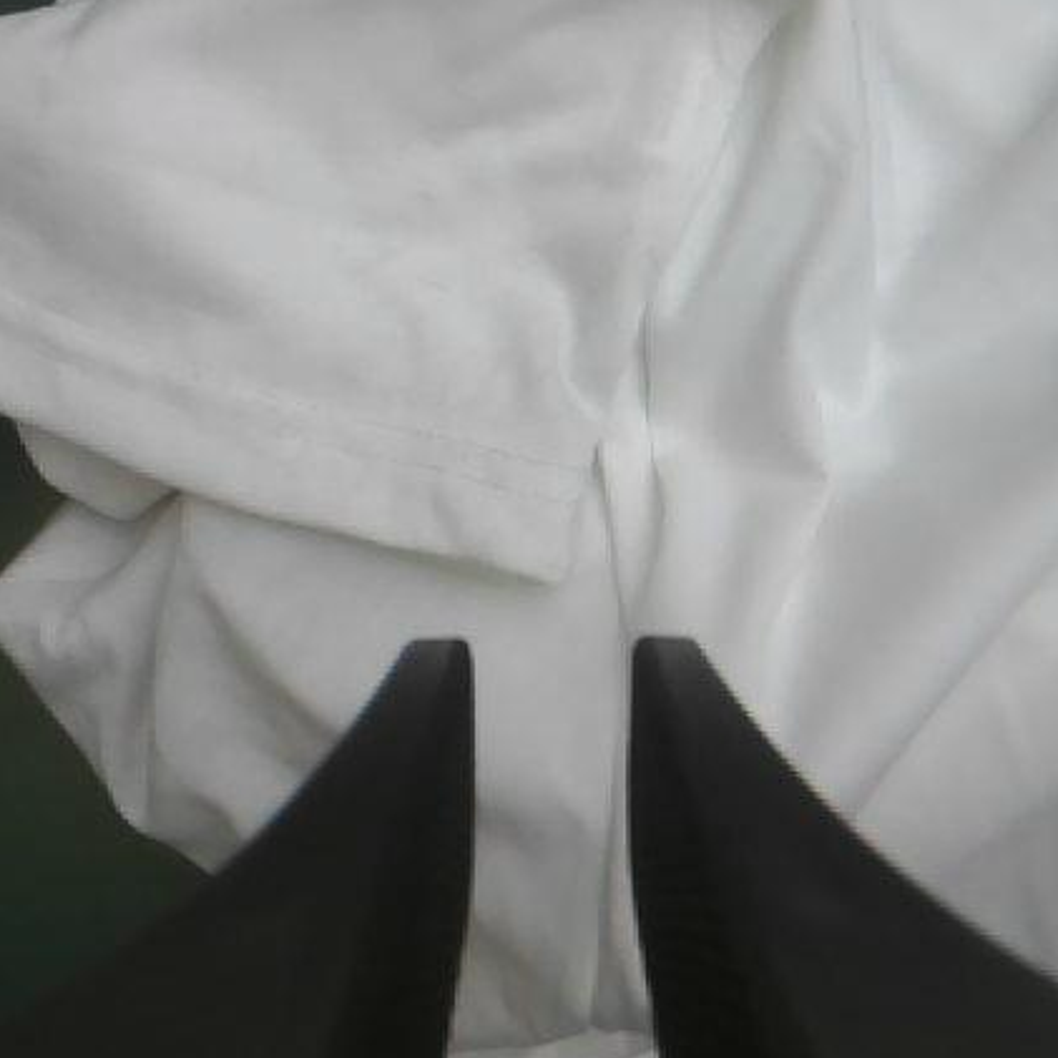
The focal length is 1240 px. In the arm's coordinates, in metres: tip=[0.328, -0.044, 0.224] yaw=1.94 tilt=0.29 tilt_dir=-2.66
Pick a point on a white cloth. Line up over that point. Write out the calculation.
White cloth: at (549, 262)
Spot straight below the gripper: (575, 534)
Error right in the image ≈ -0.003 m
Error up in the image ≈ 0.050 m
Image right, in the arm's axes = (cos(yaw), sin(yaw)) = (cos(1.94), sin(1.94)) = (-0.361, 0.933)
Image up, in the arm's axes = (-sin(yaw), cos(yaw)) = (-0.933, -0.361)
Move = error right × image right + error up × image up = -0.003 × (-0.361, 0.933) + 0.050 × (-0.933, -0.361) = (-0.046, -0.021) m
Target = tip + move = (0.328, -0.044) + (-0.046, -0.021) = (0.282, -0.065) m
Length of the move = √((-0.046)² + (-0.021)²) = 0.051 m
Already lined up (within 0.02 m)? 0.051 ≥ 0.02, so no
